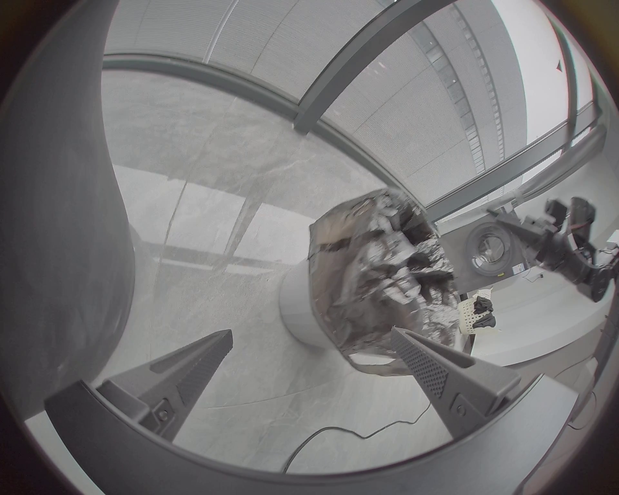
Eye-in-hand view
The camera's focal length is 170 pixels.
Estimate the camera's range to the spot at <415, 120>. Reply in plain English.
Approximately 63.6 centimeters.

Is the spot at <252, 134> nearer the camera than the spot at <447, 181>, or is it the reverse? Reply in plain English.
Looks like the spot at <252, 134>.

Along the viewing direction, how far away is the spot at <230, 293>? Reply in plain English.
It's about 26.0 centimeters away.

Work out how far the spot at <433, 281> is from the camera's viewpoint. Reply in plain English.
Roughly 24.0 centimeters.

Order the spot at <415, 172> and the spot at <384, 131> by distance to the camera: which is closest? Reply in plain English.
The nearer one is the spot at <384, 131>.

